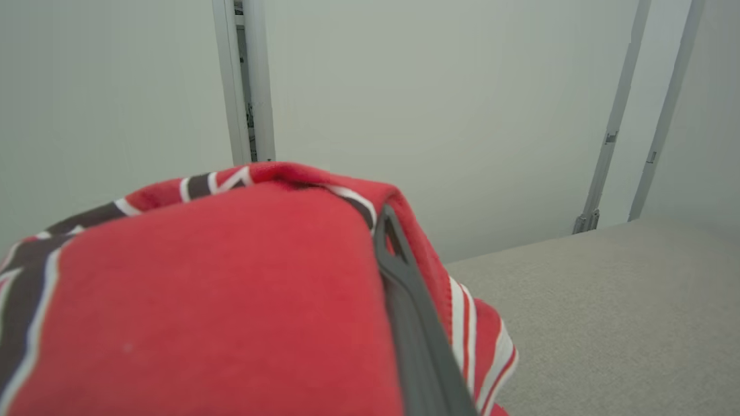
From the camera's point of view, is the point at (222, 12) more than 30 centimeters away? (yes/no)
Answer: Yes.
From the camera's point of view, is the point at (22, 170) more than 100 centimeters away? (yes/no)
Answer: No.
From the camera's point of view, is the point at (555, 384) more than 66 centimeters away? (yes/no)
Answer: No.
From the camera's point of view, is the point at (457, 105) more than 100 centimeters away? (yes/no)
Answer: No.
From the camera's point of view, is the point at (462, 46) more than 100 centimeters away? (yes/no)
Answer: No.
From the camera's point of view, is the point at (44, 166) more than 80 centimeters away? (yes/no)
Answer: No.
